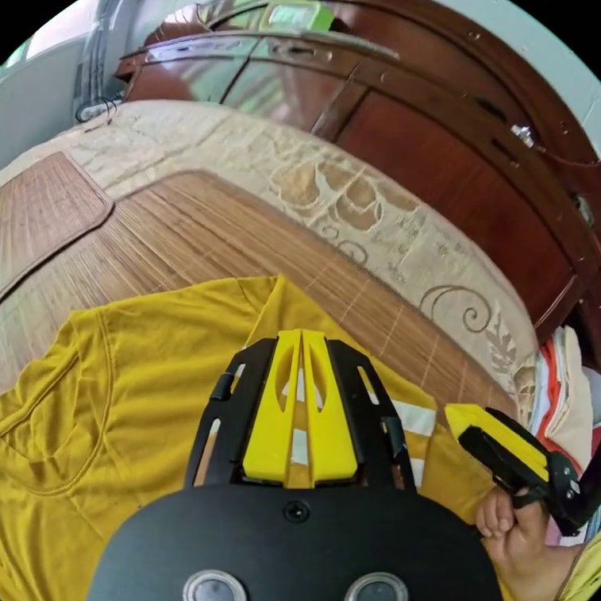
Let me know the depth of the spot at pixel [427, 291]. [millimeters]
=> Around 422 millimeters
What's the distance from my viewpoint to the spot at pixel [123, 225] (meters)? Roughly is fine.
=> Around 0.33 meters
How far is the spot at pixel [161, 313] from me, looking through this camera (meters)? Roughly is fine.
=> Around 0.24 meters
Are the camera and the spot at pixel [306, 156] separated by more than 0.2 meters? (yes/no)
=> Yes
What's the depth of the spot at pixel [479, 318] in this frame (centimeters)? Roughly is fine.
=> Around 40 centimeters
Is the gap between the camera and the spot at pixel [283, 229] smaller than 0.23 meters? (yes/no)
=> No
